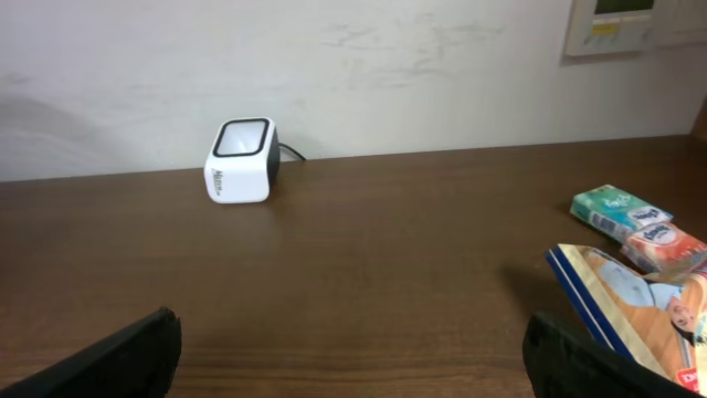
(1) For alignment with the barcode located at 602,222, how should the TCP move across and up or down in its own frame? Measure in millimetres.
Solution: right by 268 mm, then down by 111 mm
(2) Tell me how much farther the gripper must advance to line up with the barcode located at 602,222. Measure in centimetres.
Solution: around 26.5 cm
